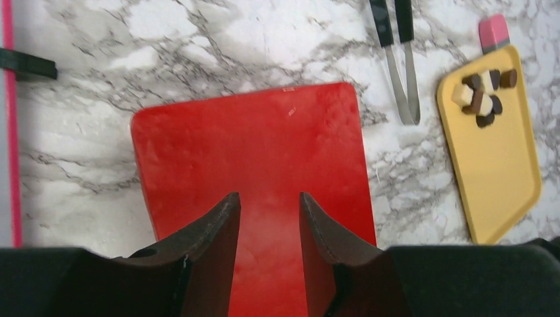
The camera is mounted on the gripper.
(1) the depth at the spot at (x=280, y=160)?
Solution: approximately 0.244 m
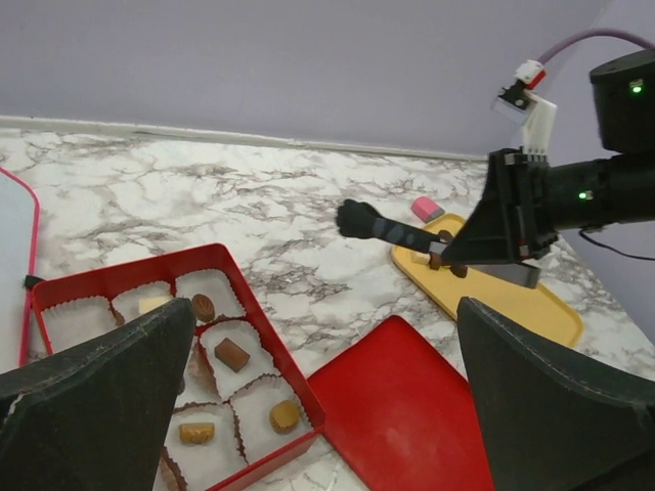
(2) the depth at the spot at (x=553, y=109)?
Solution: approximately 0.383 m
